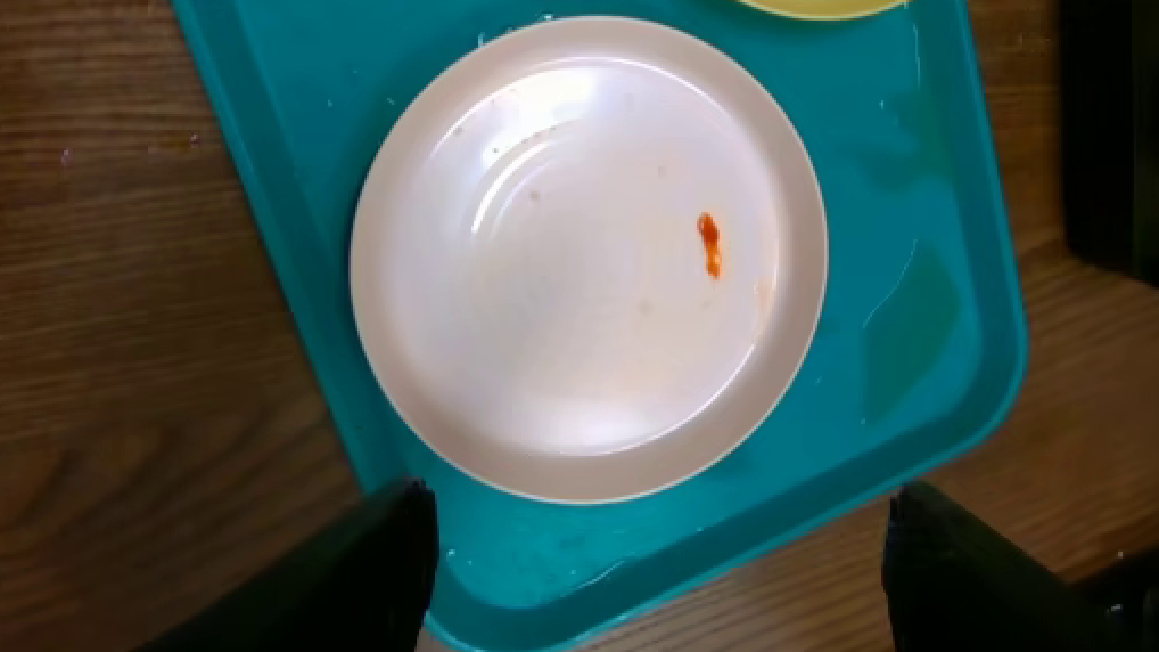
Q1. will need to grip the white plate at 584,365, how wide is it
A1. 18.8 cm

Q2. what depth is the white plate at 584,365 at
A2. 29.8 cm

